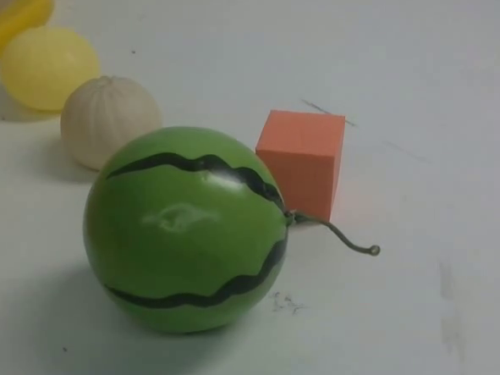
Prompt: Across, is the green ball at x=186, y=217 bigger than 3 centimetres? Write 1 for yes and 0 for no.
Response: 1

